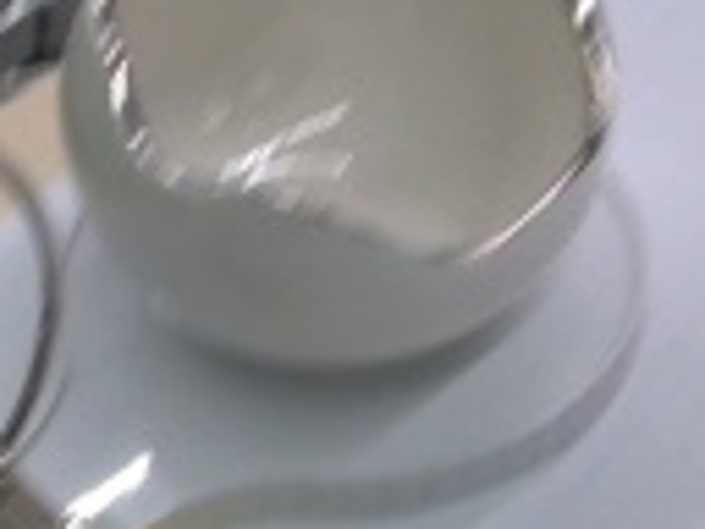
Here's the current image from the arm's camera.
Prompt: Checking: how far is the spot at pixel 696,217 from my camera right now? A rough figure will do. Tell me briefly.
Response: 38 centimeters, roughly.

Prompt: Which of these two is further from the camera: the spot at pixel 691,52, the spot at pixel 234,101? Tell me briefly.
Response: The spot at pixel 691,52 lies farther out.

Prompt: How far away does the spot at pixel 586,504 sit from the point where this was shot? A rough figure will do. Tell me briefly.
Response: I'd estimate 30 centimeters.

Prompt: camera to the spot at pixel 481,68 distance pls
A rough figure will do. Tell me briefly.
Response: The camera is 33 centimeters from the spot at pixel 481,68.

